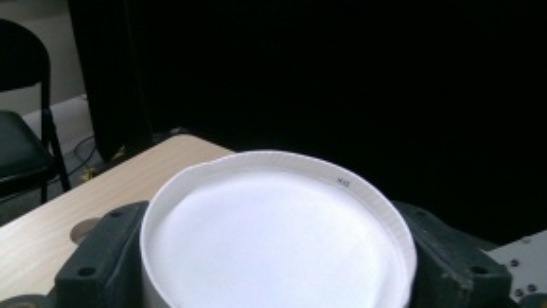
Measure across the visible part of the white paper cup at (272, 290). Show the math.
Physical span ≈ 4.9 cm
Edge pixels: (146, 290), (410, 290)
Span in the image = 410 - 146 = 264 px
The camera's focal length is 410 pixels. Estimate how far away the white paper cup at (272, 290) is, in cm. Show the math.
Distance from the camera = focal length × physical span / span in the image = 410 × 4.9 / 264 = 7.6 cm
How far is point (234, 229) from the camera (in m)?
0.087
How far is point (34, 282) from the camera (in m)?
0.388
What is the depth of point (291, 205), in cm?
9.2
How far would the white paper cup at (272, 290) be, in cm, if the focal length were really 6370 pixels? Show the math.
Distance from the camera = focal length × physical span / span in the image = 6370 × 4.9 / 264 = 118.2 cm
